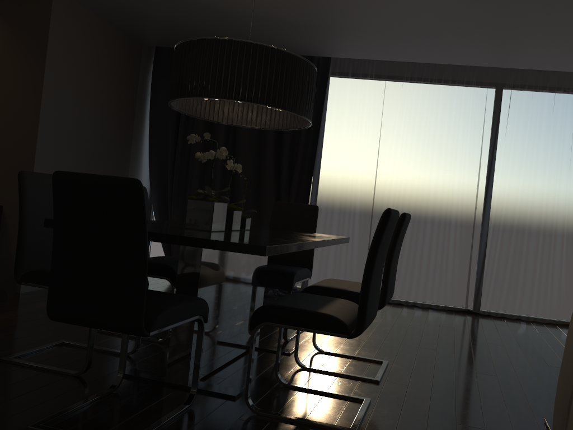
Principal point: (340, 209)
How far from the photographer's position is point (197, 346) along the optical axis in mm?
2215

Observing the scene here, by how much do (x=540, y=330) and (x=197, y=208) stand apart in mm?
3731

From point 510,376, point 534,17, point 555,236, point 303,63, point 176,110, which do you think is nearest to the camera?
point 303,63

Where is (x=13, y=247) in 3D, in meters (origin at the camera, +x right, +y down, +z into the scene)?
(-2.67, 0.31, 4.01)

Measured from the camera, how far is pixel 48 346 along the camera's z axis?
2.73 m

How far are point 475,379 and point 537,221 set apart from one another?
264 cm

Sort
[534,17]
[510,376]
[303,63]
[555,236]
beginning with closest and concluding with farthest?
[303,63] < [510,376] < [534,17] < [555,236]

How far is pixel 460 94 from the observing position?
17.5ft

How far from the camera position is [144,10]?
4.31 metres

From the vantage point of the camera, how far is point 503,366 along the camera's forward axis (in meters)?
3.36

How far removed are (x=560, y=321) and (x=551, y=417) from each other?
9.51ft

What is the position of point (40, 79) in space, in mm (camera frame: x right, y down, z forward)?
(-2447, -1065, 4009)

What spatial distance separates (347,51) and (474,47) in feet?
3.98

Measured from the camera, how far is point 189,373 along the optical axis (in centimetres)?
237

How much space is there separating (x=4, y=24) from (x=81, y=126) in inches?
38.4

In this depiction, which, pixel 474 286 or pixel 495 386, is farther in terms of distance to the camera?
pixel 474 286

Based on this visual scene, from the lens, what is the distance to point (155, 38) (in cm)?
506

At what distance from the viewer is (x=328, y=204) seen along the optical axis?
18.1 ft

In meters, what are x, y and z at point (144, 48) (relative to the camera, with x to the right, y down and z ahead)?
(-2.14, -1.76, 5.37)

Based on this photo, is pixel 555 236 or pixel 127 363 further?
pixel 555 236

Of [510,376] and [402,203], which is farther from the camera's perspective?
[402,203]

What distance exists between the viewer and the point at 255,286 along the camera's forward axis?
10.1ft

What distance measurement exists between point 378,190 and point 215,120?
8.52ft
